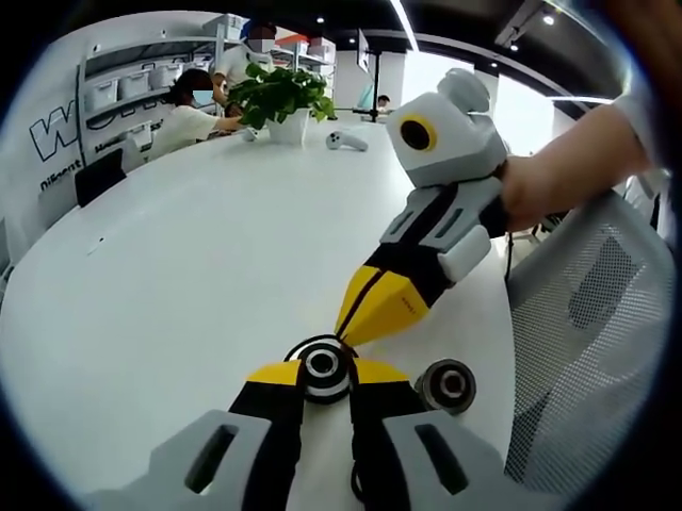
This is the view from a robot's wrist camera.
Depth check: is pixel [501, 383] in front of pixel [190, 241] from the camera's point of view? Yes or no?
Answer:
Yes.
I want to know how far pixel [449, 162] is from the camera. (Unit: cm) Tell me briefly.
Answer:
Its depth is about 12.2 cm.
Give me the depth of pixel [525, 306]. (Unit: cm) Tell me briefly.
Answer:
That's 19.2 cm.
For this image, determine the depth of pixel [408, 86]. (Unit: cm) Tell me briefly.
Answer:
369.3 cm from the camera.
